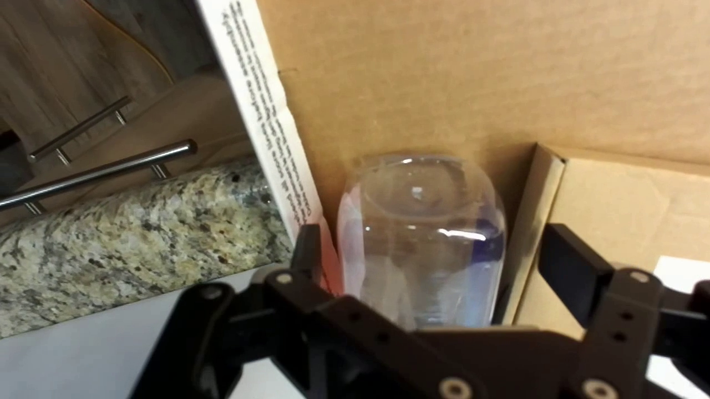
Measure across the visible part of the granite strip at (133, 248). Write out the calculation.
True size ≈ 6.6 cm
Edges: (119, 193), (147, 297)
Size in the image = √((147 - 119)² + (297 - 193)²) = 108 px
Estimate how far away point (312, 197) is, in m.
0.19
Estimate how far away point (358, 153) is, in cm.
18.1
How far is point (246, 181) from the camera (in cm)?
20.5
